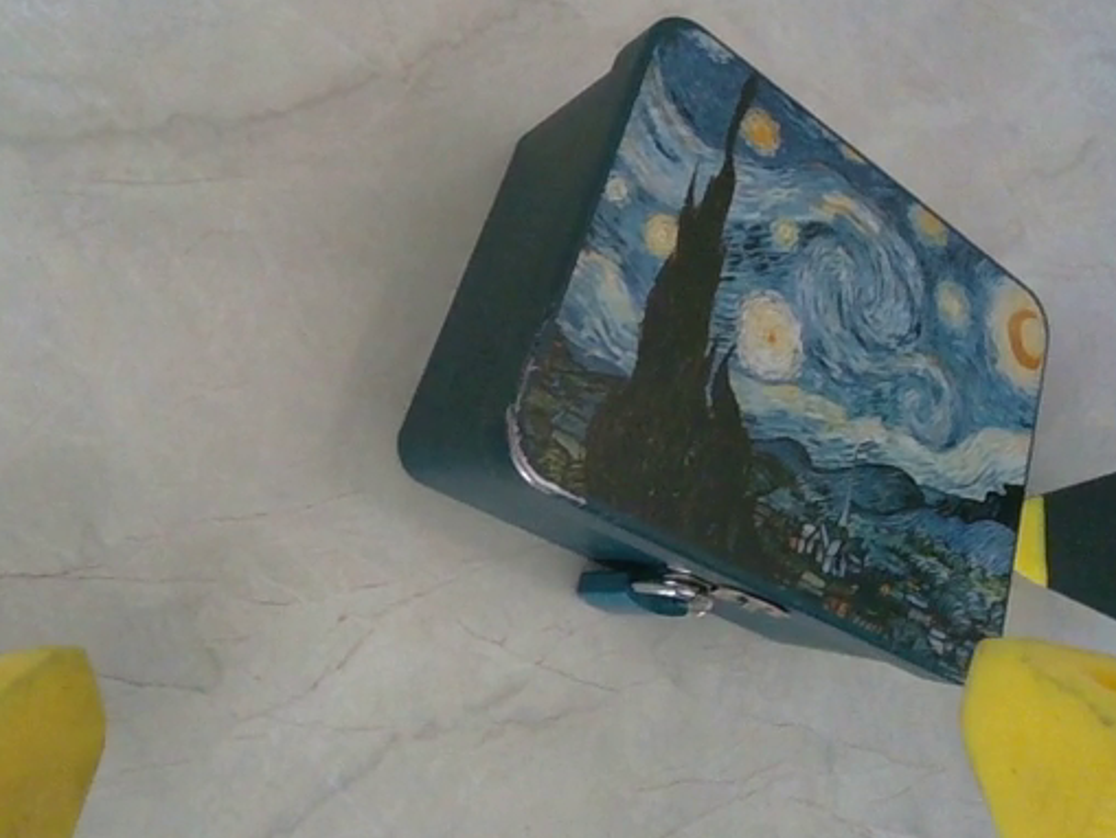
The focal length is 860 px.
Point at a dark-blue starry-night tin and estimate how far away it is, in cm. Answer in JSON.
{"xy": [777, 363], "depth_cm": 22.0}
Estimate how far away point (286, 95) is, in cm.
24.5
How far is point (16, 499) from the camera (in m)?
0.200
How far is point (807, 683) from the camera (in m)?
0.310
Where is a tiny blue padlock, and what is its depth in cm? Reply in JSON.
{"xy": [667, 593], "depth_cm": 23.9}
